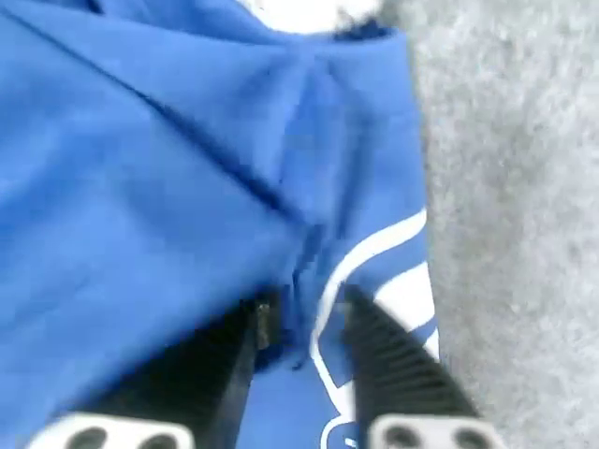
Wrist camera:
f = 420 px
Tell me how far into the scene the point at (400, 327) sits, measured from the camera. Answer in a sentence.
I'd estimate 0.110 metres.

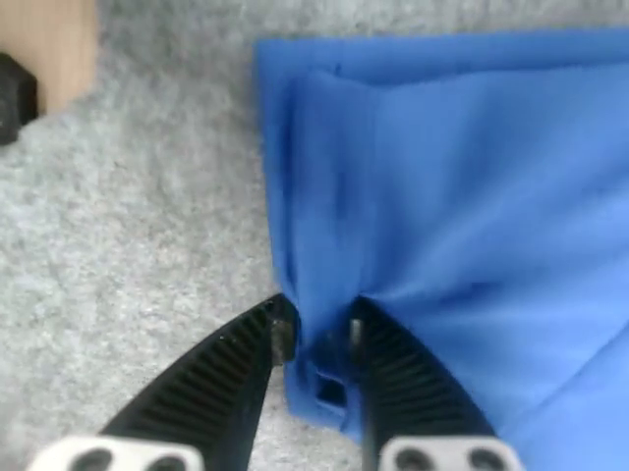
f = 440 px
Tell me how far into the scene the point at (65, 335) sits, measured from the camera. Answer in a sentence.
I'd estimate 0.125 metres.

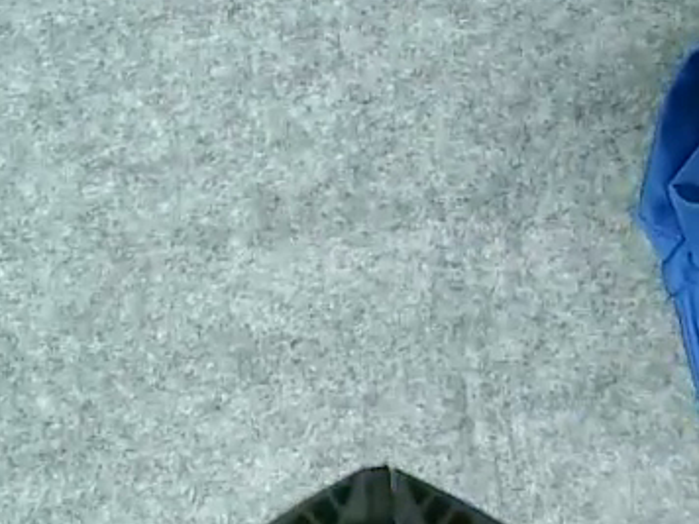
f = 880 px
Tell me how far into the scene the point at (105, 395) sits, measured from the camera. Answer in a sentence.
I'd estimate 0.289 metres.

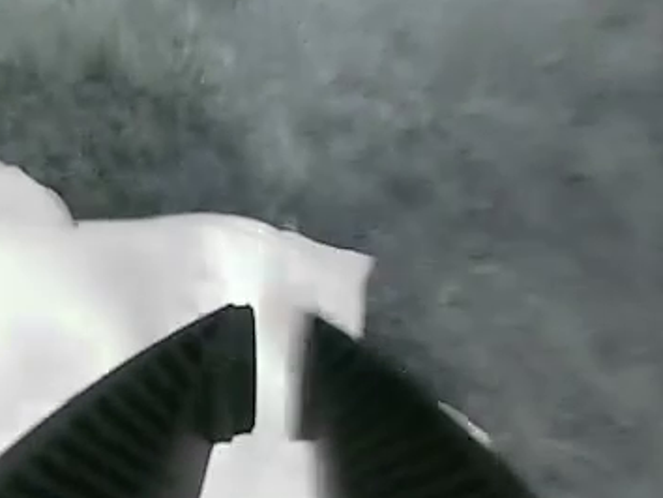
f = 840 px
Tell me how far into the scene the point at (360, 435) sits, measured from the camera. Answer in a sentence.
I'd estimate 0.105 metres.

